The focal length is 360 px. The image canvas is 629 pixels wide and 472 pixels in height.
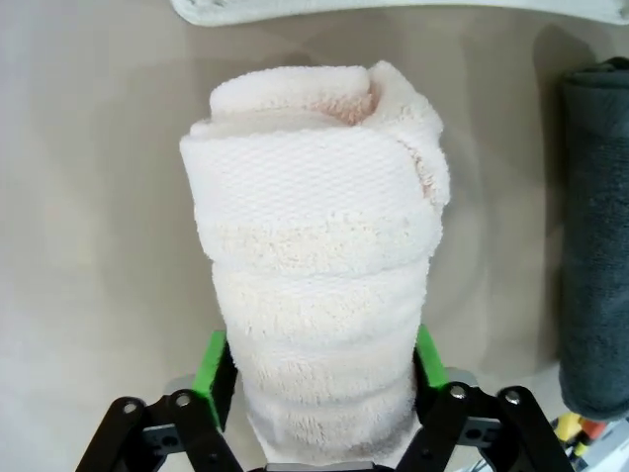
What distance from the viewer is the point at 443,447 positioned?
75mm

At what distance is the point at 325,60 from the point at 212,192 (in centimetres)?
8.4

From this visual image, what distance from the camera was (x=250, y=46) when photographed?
12.5cm

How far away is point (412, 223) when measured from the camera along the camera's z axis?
0.264 ft

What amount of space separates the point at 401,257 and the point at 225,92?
0.06 metres

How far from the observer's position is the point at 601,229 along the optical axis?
0.13 metres

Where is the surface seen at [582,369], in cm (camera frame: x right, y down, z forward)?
(15.6, 7.7, 15.7)

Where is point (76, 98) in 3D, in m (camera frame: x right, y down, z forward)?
(-0.097, -0.057, 0.117)

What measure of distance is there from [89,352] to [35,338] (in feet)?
0.11

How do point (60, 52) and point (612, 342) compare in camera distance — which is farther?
point (612, 342)

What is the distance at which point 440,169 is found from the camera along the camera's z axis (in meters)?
0.08

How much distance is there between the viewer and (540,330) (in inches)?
7.70

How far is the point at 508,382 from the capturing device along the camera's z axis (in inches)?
8.04

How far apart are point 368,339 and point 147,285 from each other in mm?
103

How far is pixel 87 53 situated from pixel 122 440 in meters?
0.14

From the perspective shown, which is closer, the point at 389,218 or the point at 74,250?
the point at 389,218

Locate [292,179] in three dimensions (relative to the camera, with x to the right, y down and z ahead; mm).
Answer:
(-5, -12, 73)

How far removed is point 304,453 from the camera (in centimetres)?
10.1

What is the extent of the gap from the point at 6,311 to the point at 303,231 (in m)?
0.17

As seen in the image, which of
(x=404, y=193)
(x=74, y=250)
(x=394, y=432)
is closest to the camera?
(x=404, y=193)

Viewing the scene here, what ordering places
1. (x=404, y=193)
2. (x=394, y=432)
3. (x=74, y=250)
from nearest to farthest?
(x=404, y=193)
(x=394, y=432)
(x=74, y=250)

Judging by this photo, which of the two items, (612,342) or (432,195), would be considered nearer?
(432,195)

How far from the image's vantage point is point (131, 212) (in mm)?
135
